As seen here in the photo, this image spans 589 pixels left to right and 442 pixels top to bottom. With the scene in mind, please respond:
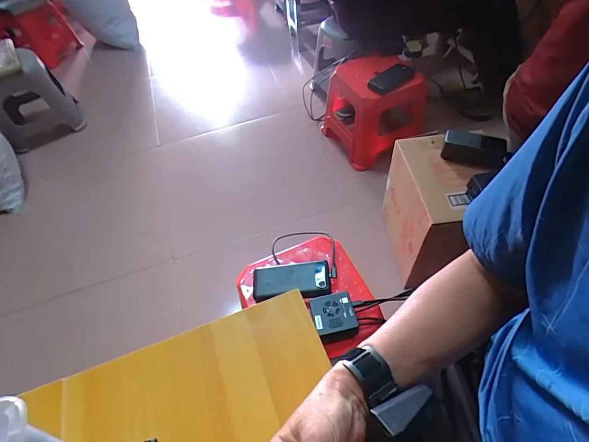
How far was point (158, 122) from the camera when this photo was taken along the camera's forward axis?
1.454 metres

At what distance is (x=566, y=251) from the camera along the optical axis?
9.56 inches

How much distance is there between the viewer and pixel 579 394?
0.256 metres

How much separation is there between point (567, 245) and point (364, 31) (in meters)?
1.066

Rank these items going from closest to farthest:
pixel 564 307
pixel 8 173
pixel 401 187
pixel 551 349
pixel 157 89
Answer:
pixel 564 307
pixel 551 349
pixel 401 187
pixel 8 173
pixel 157 89

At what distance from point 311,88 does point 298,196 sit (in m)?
0.448

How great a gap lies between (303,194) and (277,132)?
23.7 centimetres

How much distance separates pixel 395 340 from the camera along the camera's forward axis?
359mm

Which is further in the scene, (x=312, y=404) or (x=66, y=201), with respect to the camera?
(x=66, y=201)

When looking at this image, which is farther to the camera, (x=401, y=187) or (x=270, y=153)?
(x=270, y=153)

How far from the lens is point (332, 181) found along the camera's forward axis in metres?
1.175

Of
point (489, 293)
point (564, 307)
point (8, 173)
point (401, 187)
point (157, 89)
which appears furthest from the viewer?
point (157, 89)

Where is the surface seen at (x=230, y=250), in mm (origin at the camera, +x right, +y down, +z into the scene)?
(-197, 92, 1051)

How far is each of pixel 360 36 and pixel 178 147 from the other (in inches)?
27.56

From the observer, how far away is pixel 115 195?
121.2 cm

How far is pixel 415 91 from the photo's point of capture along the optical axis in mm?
1056

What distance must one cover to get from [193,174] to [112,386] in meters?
0.820

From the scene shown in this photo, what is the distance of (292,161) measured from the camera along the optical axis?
46.24 inches

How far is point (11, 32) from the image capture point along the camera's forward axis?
5.154ft

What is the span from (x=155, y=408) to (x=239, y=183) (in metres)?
0.842

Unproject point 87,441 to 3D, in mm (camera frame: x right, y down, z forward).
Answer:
(-221, 236, 364)

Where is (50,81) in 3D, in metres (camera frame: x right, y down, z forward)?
(-0.916, -0.524, 1.278)

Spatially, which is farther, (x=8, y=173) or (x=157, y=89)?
(x=157, y=89)
